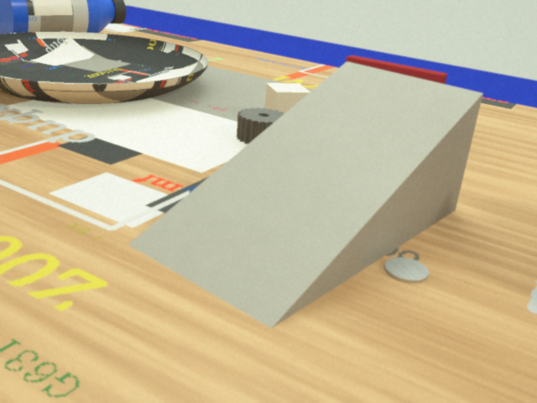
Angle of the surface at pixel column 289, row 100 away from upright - 0°
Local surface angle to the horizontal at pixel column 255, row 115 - 1°
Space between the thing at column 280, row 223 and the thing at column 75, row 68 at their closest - 152 mm
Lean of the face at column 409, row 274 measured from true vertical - 89°
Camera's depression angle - 24°
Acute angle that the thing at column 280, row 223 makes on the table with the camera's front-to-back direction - 38°
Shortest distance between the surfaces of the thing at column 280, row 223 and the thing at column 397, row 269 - 4 mm
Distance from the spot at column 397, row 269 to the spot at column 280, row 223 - 54 mm
